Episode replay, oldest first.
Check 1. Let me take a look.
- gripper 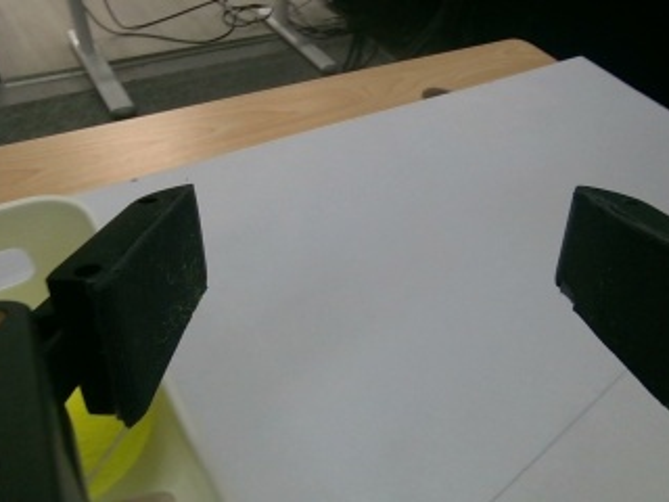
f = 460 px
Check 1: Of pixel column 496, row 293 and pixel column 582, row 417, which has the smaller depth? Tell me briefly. Pixel column 582, row 417 is the nearer one.
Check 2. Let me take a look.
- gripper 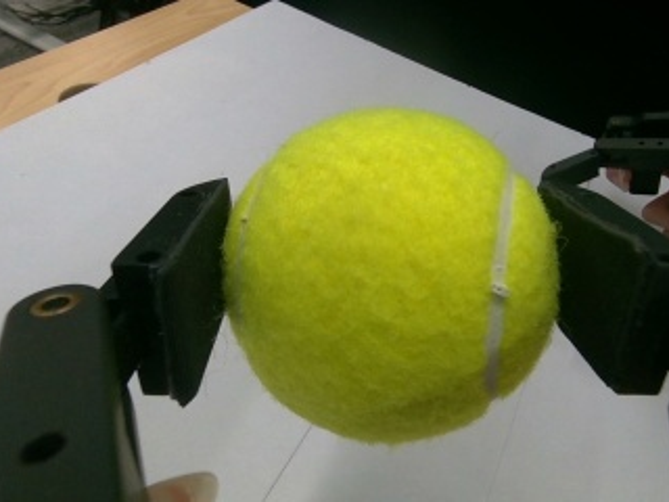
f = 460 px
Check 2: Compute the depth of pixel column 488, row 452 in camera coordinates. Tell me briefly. Pixel column 488, row 452 sits about 233mm away.
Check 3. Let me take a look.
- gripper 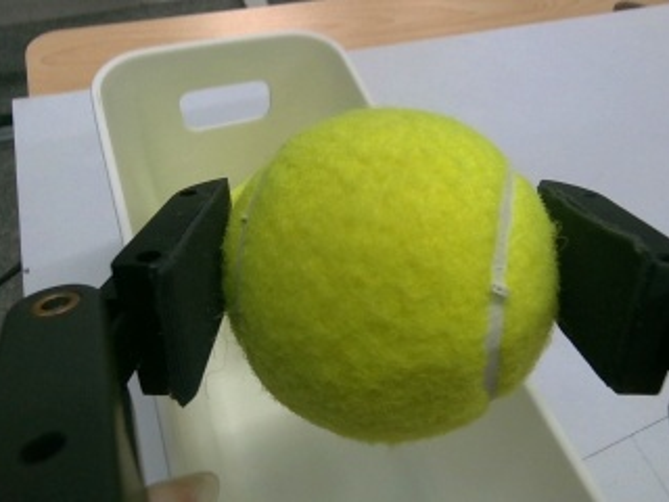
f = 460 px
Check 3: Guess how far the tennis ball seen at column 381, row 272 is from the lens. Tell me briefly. It's 60mm away.
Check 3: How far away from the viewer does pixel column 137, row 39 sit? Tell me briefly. Depth: 367mm.
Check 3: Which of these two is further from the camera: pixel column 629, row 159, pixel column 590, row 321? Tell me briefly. Pixel column 629, row 159 is the farther one.
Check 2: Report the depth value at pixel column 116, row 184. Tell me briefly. About 316mm from the camera.
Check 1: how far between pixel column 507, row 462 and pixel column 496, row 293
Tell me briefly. Best guess: 115mm.
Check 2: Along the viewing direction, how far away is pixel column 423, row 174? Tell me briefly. Estimated at 63mm.
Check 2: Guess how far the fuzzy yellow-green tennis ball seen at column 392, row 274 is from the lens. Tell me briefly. The depth is 59mm.
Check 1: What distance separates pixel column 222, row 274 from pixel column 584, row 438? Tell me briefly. Close to 237mm.
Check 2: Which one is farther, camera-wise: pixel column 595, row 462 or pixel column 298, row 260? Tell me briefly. Pixel column 595, row 462 lies farther out.
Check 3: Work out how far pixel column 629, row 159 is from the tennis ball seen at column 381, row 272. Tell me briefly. Roughly 324mm in a straight line.
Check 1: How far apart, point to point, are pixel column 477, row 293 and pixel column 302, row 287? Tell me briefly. About 121mm, straight-line.
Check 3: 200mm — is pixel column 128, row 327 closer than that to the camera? Yes
